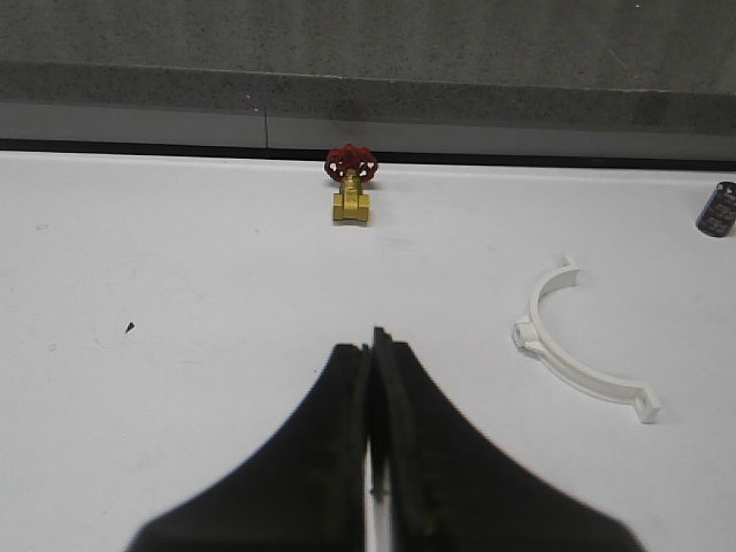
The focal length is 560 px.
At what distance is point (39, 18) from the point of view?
50.1cm

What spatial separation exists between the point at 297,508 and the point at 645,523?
13.78 inches

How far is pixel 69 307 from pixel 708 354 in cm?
48.8

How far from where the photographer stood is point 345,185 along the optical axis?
0.529 m

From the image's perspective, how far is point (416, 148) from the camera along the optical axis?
60.3cm

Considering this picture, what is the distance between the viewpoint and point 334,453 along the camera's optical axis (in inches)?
3.02

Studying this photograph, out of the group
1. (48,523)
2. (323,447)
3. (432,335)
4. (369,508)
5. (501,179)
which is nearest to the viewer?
(323,447)

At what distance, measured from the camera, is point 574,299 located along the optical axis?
18.60 inches

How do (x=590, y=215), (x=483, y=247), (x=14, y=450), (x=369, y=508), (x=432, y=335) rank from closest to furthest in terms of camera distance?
(x=369, y=508), (x=14, y=450), (x=432, y=335), (x=483, y=247), (x=590, y=215)

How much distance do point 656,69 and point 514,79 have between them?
15.6 centimetres

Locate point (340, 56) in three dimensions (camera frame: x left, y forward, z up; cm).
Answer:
(2.7, 53.8, 18.4)

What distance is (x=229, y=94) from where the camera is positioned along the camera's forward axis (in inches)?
21.54

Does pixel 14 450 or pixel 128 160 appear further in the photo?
pixel 128 160

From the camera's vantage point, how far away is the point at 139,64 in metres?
0.524

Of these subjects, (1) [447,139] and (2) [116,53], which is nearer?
(2) [116,53]

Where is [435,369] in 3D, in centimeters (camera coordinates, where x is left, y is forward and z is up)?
(-4.8, 41.0, -8.7)

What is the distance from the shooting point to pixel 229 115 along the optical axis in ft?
1.849

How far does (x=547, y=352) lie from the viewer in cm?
41.3

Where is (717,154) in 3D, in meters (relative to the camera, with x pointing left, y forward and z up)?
(-0.380, 0.622, 0.105)

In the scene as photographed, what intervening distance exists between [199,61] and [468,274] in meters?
0.317

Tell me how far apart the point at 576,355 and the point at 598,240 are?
0.486 feet

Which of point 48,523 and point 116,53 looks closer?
point 48,523

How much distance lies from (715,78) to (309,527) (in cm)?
66.3
